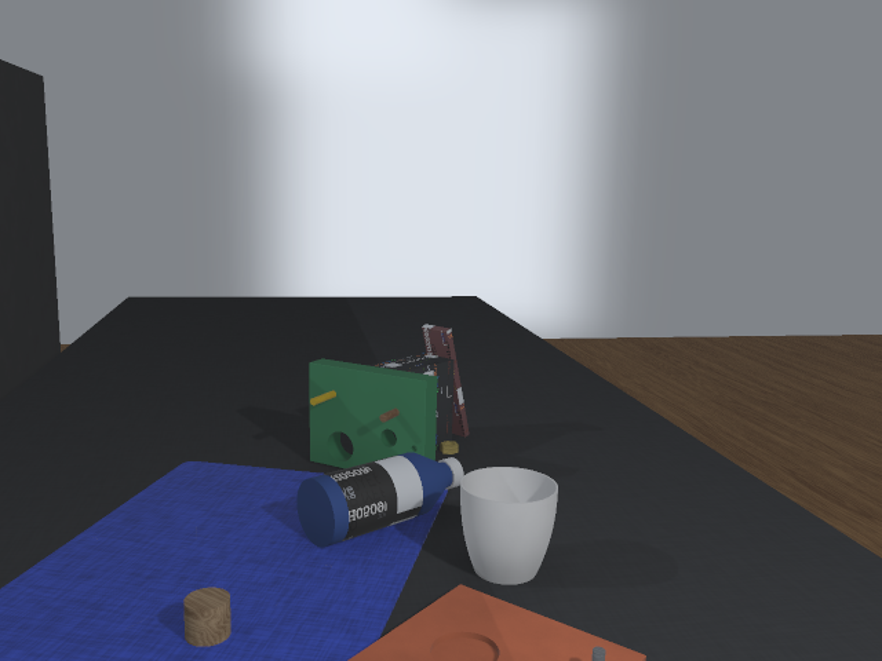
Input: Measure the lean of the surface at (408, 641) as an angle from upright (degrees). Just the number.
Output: 90
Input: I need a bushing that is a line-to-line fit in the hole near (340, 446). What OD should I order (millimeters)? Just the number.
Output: 35
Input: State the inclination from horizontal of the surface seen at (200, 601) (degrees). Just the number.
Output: 0
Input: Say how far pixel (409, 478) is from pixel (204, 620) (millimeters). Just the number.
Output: 243
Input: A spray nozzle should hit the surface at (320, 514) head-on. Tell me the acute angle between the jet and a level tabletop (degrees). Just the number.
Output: 0
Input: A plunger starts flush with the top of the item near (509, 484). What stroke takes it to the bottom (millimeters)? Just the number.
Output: 75
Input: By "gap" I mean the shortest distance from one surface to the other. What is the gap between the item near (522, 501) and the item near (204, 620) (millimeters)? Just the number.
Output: 195
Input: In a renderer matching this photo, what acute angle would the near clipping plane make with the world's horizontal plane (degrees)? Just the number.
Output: 79
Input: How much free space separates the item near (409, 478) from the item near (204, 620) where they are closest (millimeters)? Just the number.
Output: 127
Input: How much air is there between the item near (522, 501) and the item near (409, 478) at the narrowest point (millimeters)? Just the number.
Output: 65
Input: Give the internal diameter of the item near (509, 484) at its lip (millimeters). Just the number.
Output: 79
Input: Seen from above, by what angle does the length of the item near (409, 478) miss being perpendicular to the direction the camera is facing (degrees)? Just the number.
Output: 41
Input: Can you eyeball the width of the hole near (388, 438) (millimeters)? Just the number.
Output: 20
